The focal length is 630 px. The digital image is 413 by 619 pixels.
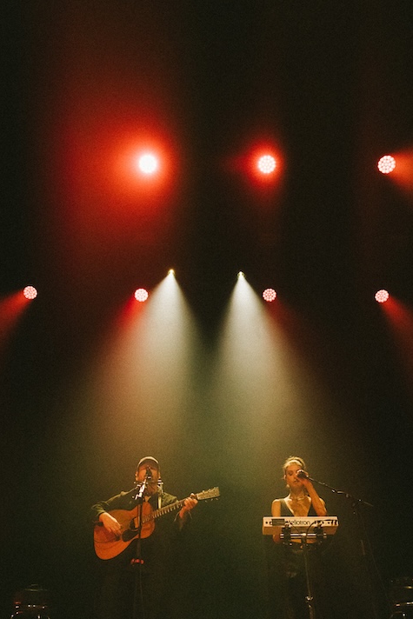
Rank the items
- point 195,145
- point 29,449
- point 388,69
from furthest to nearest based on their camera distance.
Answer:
1. point 29,449
2. point 195,145
3. point 388,69

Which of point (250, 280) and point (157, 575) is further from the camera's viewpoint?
point (250, 280)

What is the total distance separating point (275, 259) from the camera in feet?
23.7

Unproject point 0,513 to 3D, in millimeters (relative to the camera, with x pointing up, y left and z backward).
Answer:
(-2163, 2186, -6673)

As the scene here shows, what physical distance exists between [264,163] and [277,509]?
3244mm

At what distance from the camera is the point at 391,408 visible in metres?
7.06

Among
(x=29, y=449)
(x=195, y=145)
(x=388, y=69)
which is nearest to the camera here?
(x=388, y=69)

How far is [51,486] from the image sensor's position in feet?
22.4

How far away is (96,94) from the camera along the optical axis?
513cm

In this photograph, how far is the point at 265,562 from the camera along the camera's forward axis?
629 centimetres

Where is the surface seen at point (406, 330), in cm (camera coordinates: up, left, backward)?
(-25, -231, -729)

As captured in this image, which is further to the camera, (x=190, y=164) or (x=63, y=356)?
(x=63, y=356)

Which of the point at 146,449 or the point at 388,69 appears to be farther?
the point at 146,449

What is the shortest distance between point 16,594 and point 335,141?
4.96 metres

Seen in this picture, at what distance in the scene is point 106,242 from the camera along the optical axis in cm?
698

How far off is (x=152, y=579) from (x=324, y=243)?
152 inches

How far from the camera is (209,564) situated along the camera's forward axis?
6418mm

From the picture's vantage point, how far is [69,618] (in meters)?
6.25

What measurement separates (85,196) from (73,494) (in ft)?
10.4

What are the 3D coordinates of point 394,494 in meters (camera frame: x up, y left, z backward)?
(-1.97, -2.00, -6.70)

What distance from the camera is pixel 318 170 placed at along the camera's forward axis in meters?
6.11

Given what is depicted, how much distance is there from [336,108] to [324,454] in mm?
3702

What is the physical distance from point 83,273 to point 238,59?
333 centimetres
